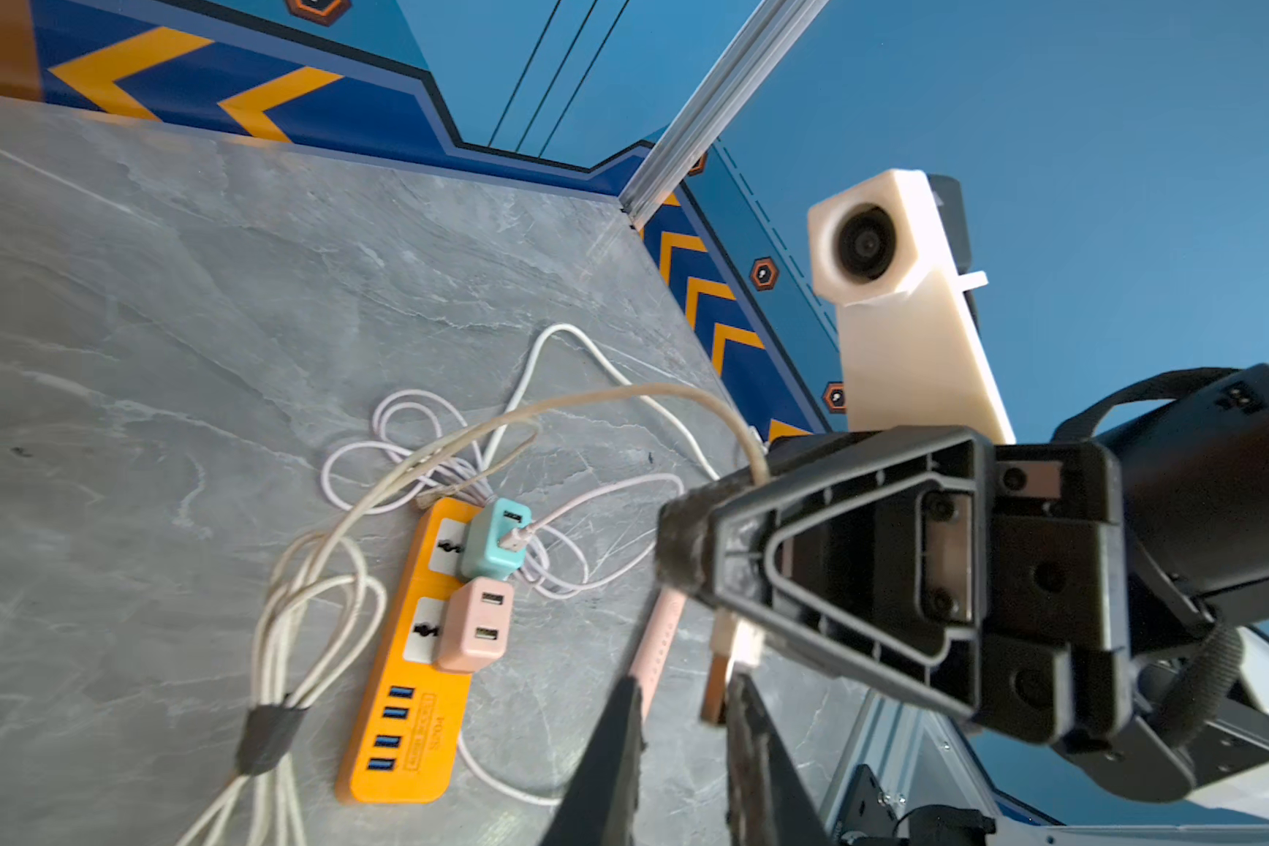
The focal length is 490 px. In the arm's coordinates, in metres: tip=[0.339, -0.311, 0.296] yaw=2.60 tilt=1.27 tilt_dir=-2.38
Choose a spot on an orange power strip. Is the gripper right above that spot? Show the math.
Orange power strip: pixel (397, 768)
Spot straight below the gripper: (346, 799)
Error right in the image ≈ 0.018 m
Error up in the image ≈ 0.013 m
Image right, in the arm's axes = (cos(yaw), sin(yaw)) = (cos(2.60), sin(2.60)) = (-0.857, 0.516)
Image up, in the arm's axes = (-sin(yaw), cos(yaw)) = (-0.516, -0.857)
Move = error right × image right + error up × image up = 0.018 × (-0.857, 0.516) + 0.013 × (-0.516, -0.857) = (-0.022, -0.002) m
New position = tip + move = (0.339, -0.311) + (-0.022, -0.002) = (0.317, -0.313) m
Distance to move = √((-0.022)² + (-0.002)²) = 0.022 m
Lined up (within 0.02 m)? 0.022 ≥ 0.02, so no
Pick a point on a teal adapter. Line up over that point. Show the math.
Teal adapter: pixel (485, 561)
Spot straight below the gripper: (346, 799)
Error right in the image ≈ 0.020 m
Error up in the image ≈ 0.106 m
Image right, in the arm's axes = (cos(yaw), sin(yaw)) = (cos(2.60), sin(2.60)) = (-0.857, 0.516)
Image up, in the arm's axes = (-sin(yaw), cos(yaw)) = (-0.516, -0.857)
Move = error right × image right + error up × image up = 0.020 × (-0.857, 0.516) + 0.106 × (-0.516, -0.857) = (-0.072, -0.081) m
New position = tip + move = (0.339, -0.311) + (-0.072, -0.081) = (0.267, -0.392) m
Distance to move = √((-0.072)² + (-0.081)²) = 0.108 m
Already lined up (within 0.02 m)? 0.108 ≥ 0.02, so no
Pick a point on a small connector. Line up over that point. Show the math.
Small connector: pixel (475, 616)
Spot straight below the gripper: (346, 799)
Error right in the image ≈ 0.022 m
Error up in the image ≈ 0.075 m
Image right, in the arm's axes = (cos(yaw), sin(yaw)) = (cos(2.60), sin(2.60)) = (-0.857, 0.516)
Image up, in the arm's axes = (-sin(yaw), cos(yaw)) = (-0.516, -0.857)
Move = error right × image right + error up × image up = 0.022 × (-0.857, 0.516) + 0.075 × (-0.516, -0.857) = (-0.058, -0.053) m
New position = tip + move = (0.339, -0.311) + (-0.058, -0.053) = (0.281, -0.364) m
Distance to move = √((-0.058)² + (-0.053)²) = 0.079 m
Already lined up (within 0.02 m)? 0.079 ≥ 0.02, so no
